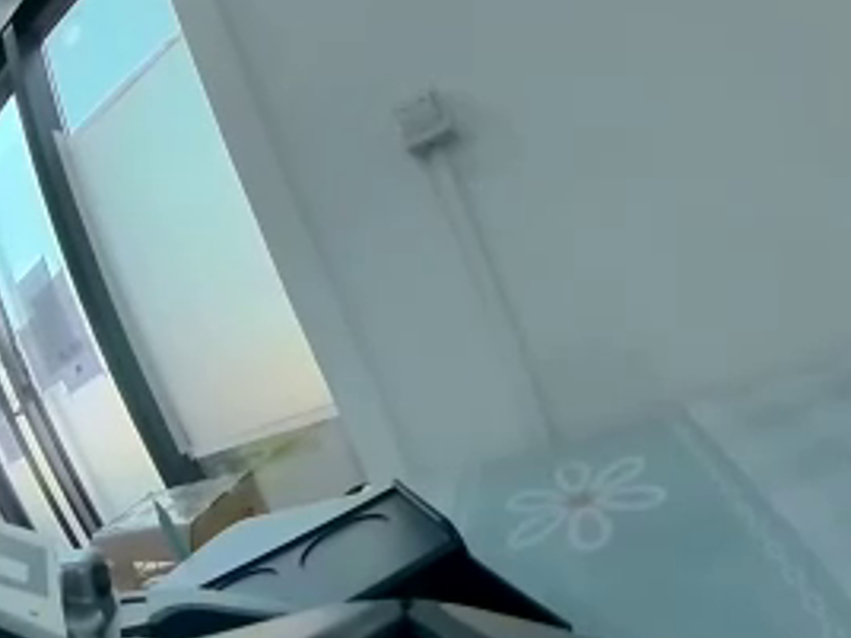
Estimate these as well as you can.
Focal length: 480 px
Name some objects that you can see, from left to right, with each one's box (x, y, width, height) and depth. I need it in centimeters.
1. cardboard box: [92, 473, 175, 121], 104.3 cm
2. white wall socket: [394, 89, 63, 67], 73.3 cm

